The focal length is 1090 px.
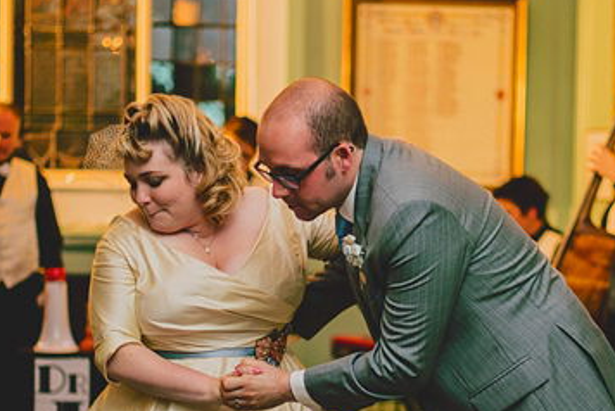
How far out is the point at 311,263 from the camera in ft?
19.2

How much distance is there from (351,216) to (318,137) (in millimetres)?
210

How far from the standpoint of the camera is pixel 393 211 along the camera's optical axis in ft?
6.69

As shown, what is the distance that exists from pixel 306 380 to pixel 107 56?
13.6 feet

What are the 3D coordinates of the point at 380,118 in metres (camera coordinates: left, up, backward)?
(-0.38, 0.46, -5.78)

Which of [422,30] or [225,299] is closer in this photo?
[225,299]

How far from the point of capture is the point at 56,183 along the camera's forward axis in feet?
19.3

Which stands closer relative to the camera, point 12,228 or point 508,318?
point 508,318

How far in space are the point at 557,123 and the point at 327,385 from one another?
13.2 feet

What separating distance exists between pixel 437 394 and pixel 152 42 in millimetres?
4189

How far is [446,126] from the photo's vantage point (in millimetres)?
5834

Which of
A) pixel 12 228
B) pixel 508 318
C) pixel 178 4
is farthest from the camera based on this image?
pixel 178 4

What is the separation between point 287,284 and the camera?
2.41 m

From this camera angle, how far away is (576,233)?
414 centimetres

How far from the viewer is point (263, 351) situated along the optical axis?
2.41m

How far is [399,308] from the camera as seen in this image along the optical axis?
6.78ft

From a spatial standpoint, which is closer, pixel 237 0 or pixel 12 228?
pixel 12 228

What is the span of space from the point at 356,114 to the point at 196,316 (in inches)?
22.4

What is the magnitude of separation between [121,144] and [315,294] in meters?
0.57

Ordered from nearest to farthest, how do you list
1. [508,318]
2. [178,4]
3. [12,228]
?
[508,318]
[12,228]
[178,4]

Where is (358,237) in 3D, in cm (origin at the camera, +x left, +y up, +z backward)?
(-10, -6, -219)

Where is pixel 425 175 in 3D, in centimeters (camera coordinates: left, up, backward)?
(-23, 6, -210)

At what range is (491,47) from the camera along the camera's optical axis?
231 inches
